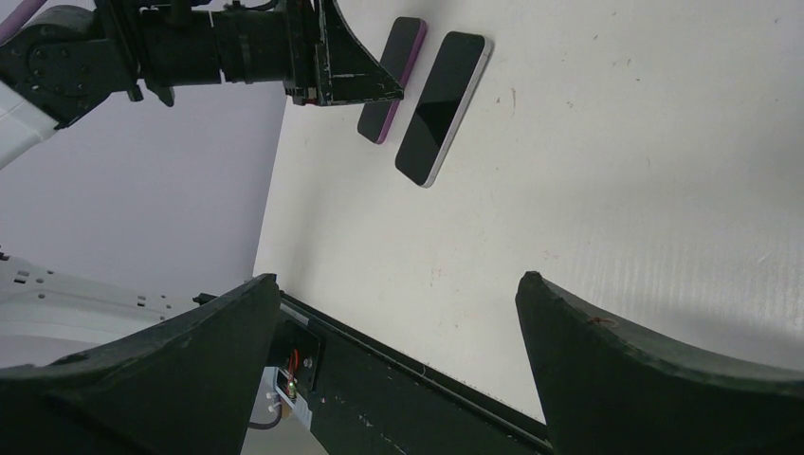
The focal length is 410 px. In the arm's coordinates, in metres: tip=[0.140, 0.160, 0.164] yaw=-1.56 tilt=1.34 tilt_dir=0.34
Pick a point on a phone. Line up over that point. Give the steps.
Phone: pixel (462, 59)
Where the gripper would land: (613, 306)
Offset right in the picture: about -0.103 m
Offset up in the picture: about 0.237 m
Picture right, in the arm's axes = (cos(yaw), sin(yaw)) = (cos(-1.56), sin(-1.56)) = (0.011, -1.000)
Picture up, in the arm's axes = (-sin(yaw), cos(yaw)) = (1.000, 0.011)
Move = offset right * picture right + offset up * picture up = -0.103 * (0.011, -1.000) + 0.237 * (1.000, 0.011) = (0.236, 0.106) m
Target = tip + move = (0.140, 0.160) + (0.236, 0.106) = (0.376, 0.266) m
Length of the move = sqrt(0.236^2 + 0.106^2) = 0.259 m
Lined up before moving (within 0.02 m)? 0.259 >= 0.02, so no
